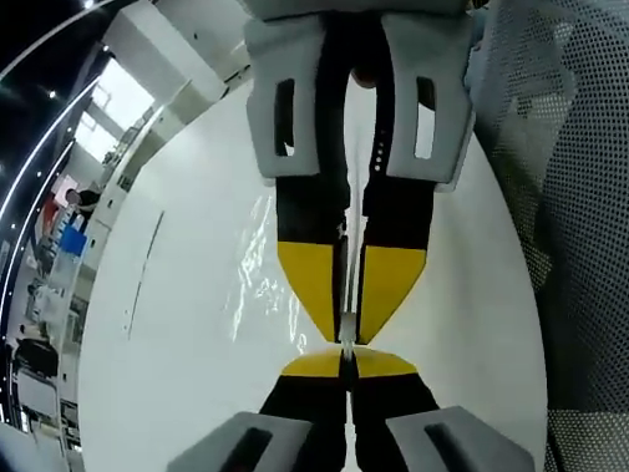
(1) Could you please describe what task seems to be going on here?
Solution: Two yellow-tipped grippers seem to be handling a small, thin, pale object between their tips.
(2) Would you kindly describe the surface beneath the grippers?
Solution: It is a smooth, shiny white surface that reflects the lights.
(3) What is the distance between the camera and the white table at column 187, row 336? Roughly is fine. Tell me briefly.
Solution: I'd say 28 centimetres.
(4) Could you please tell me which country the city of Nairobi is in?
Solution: Nairobi is in Kenya.
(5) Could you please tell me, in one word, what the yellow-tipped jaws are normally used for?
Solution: Gripping
